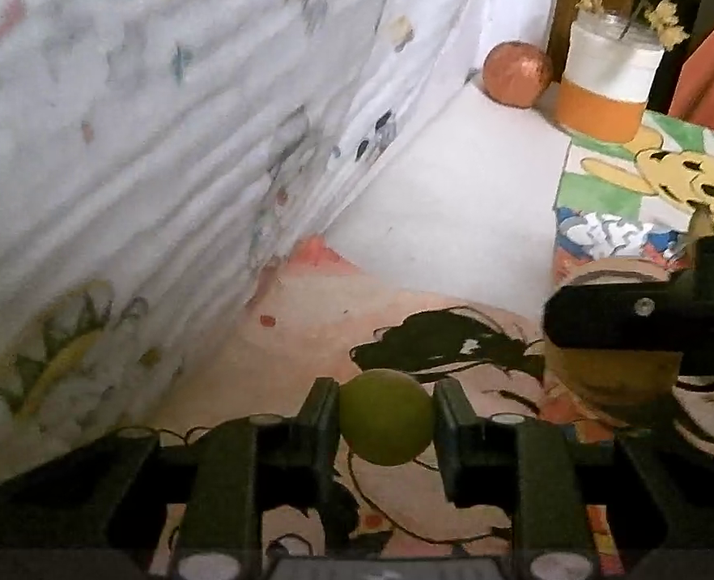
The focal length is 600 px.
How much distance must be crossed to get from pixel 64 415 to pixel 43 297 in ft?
0.101

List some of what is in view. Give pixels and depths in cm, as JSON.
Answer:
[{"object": "small round green fruit", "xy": [386, 419], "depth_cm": 13.5}, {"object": "orange ball-like fruit", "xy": [516, 74], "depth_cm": 49.3}]

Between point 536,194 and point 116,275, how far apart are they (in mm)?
320

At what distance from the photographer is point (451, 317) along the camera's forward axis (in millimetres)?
278

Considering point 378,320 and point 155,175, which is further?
point 378,320

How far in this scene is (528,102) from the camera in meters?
0.509

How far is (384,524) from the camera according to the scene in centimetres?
18.9

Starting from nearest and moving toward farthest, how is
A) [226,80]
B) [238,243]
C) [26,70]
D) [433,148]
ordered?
[26,70] < [226,80] < [238,243] < [433,148]

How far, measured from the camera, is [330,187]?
25.8 centimetres

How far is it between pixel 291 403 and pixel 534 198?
0.238 meters

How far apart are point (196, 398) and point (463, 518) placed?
103mm

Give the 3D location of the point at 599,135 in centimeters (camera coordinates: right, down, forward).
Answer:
(20.7, -13.0, 47.3)

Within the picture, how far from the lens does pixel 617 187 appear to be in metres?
0.412

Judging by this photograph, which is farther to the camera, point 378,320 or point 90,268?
point 378,320

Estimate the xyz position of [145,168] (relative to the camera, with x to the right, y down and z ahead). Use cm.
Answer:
(-4.7, -2.6, 12.5)

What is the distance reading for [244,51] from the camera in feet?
0.472

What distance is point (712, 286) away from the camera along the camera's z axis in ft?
0.362

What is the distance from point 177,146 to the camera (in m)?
0.133
